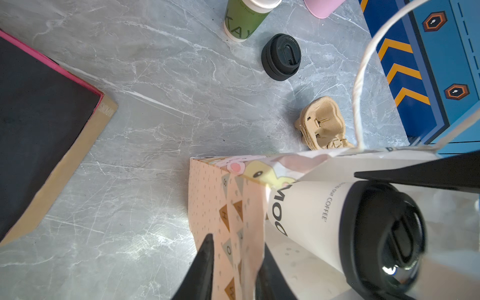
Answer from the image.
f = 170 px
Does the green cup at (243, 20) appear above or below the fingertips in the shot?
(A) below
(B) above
B
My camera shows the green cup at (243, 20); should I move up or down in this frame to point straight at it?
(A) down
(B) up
B
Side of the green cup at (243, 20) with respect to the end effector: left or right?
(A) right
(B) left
A
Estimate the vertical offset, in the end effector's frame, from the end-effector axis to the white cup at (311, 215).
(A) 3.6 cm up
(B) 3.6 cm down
B
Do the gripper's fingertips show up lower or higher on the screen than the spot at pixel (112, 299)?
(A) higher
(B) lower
A
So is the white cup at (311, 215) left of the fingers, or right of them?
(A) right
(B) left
A
